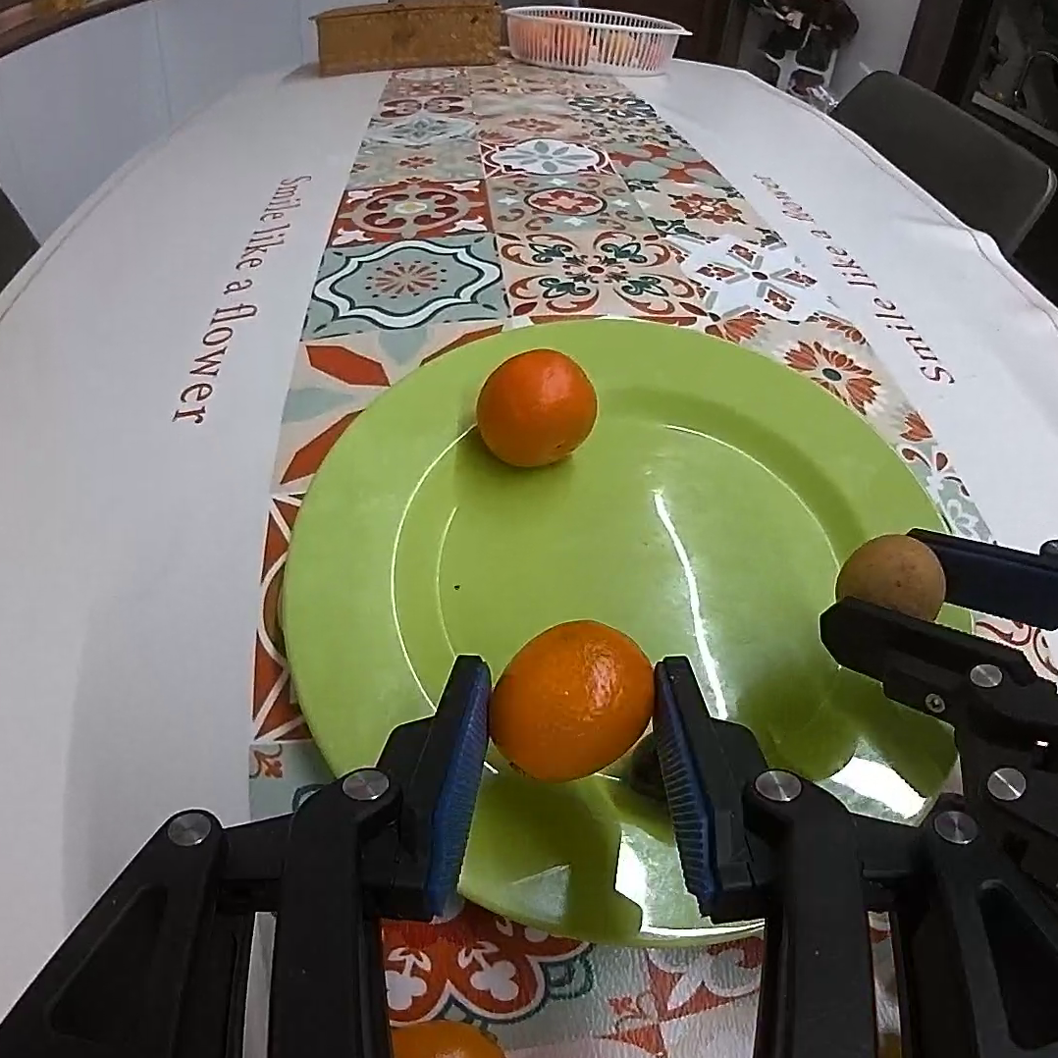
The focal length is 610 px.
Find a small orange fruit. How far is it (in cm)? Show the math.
Pixel: (537, 403)
Opposite edges: (480, 436), (589, 381)
Span in pixels = √((589 − 480)² + (436 − 381)²) = 122 px
Actual span ≈ 3.9 cm
Depth = focal length × actual span / span in pixels = 610 × 3.9 / 122 = 19.5 cm
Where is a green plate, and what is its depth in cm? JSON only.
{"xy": [706, 514], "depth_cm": 20.7}
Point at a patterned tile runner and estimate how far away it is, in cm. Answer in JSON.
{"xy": [509, 195], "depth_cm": 36.1}
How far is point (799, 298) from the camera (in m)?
0.317
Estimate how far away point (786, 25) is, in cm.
136.4
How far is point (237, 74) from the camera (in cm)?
117.5
